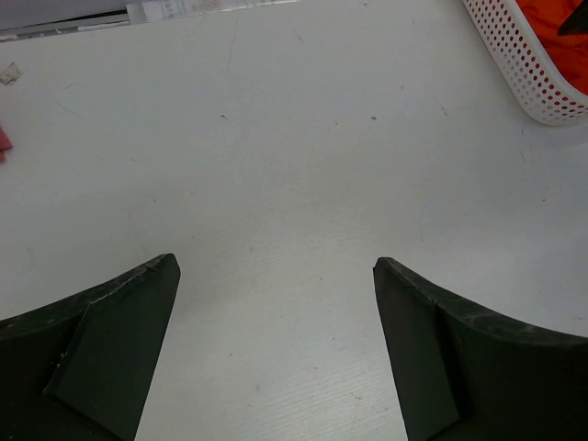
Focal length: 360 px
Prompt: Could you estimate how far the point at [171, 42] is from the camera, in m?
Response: It's about 0.492 meters away.

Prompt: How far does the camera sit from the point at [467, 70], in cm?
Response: Its depth is about 55.3 centimeters.

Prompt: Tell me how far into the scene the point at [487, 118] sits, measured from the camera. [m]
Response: I'd estimate 0.532 meters.

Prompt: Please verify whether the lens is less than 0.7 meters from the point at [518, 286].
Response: Yep

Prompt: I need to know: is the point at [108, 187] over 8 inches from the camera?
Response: Yep

